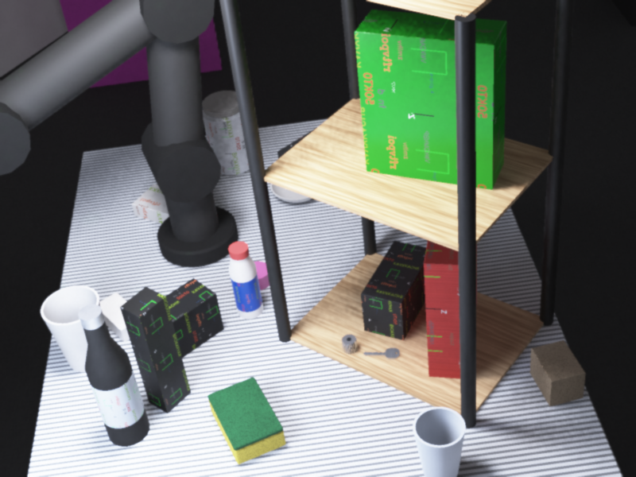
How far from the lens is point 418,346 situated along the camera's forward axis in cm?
147.8

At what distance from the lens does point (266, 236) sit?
4.561ft

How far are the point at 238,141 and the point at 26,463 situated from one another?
116.8cm

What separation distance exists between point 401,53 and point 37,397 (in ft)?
6.08

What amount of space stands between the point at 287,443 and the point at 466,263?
1.271 ft

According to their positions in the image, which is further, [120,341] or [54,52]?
[120,341]

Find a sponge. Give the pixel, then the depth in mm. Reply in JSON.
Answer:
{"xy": [246, 420], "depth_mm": 1358}

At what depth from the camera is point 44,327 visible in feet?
9.55

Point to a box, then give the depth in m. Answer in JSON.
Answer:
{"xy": [425, 96], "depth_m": 1.209}

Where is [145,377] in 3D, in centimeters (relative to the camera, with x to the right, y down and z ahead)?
(-24.5, 19.8, 140.6)

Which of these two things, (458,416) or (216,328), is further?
(216,328)

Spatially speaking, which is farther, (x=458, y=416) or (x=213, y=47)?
(x=213, y=47)

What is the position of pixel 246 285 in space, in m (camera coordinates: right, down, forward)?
(-0.111, 0.073, 1.527)

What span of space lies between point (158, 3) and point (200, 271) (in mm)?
477

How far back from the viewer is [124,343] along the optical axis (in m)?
1.56

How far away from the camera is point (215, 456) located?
136.0cm

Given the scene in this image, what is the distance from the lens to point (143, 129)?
12.232ft

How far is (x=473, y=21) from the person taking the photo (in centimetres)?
97.8

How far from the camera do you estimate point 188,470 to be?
1.35 metres
